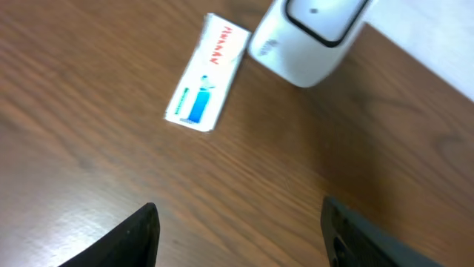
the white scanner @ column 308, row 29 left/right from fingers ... 7.2 centimeters right.
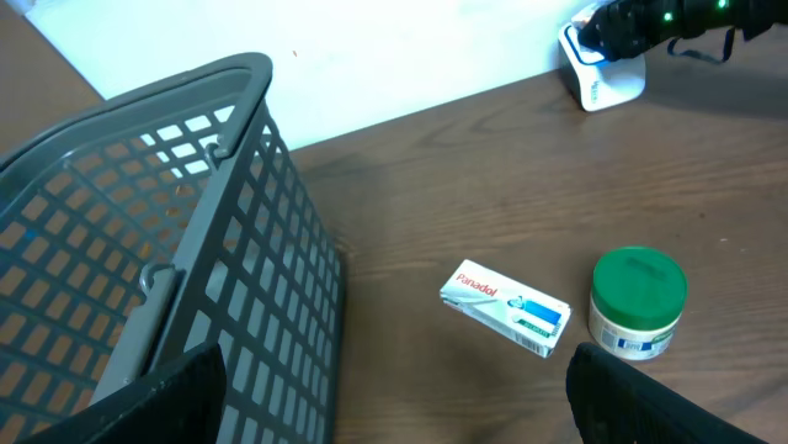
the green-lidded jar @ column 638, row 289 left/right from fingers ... 18.7 centimeters right.
